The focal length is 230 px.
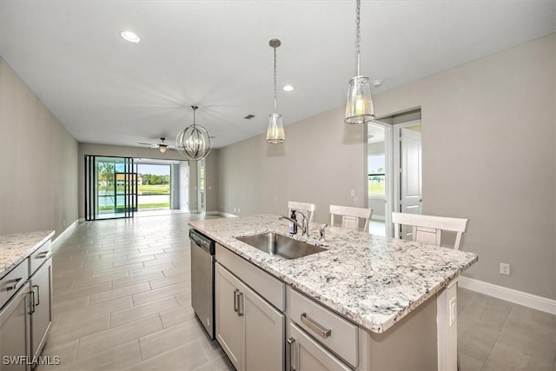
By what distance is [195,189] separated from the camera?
10.3m

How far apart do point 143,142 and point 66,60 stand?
551cm

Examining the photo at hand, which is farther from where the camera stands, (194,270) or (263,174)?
(263,174)

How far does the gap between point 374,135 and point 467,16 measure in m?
5.45

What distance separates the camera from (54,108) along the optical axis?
13.8ft

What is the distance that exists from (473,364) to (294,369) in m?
1.57

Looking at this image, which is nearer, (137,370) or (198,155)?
(137,370)

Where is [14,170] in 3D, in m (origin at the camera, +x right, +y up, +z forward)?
(-3.08, 0.17, 2.73)

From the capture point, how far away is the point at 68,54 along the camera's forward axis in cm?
249

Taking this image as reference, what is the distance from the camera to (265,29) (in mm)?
2152

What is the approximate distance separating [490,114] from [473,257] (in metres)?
2.18

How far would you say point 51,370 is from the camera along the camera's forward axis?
1658mm

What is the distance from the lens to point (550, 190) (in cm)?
226

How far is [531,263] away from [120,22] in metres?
4.53

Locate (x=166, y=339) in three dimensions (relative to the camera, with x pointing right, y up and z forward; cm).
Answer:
(-95, -131, 200)

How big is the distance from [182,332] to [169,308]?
48cm

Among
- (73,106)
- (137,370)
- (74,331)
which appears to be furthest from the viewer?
(73,106)

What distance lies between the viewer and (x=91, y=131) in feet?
20.2

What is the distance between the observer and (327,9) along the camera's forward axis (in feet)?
6.25

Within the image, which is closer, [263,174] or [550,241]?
[550,241]

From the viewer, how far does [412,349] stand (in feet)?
3.23

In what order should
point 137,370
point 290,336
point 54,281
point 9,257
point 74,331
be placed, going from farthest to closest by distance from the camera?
point 54,281, point 74,331, point 137,370, point 9,257, point 290,336

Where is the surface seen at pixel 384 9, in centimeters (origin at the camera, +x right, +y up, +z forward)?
(87, 144, 191)
